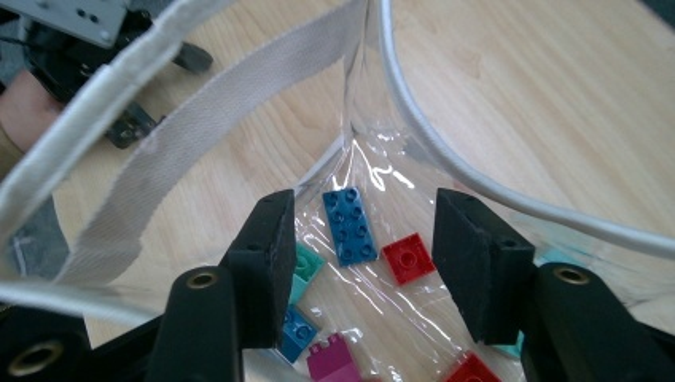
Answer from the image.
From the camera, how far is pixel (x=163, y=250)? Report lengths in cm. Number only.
30.5
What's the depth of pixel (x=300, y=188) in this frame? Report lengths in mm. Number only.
309
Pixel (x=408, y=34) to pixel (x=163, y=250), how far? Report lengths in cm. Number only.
31.6
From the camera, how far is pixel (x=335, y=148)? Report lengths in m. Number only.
0.317
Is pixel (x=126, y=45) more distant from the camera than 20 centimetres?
yes
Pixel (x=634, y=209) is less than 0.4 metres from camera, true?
yes
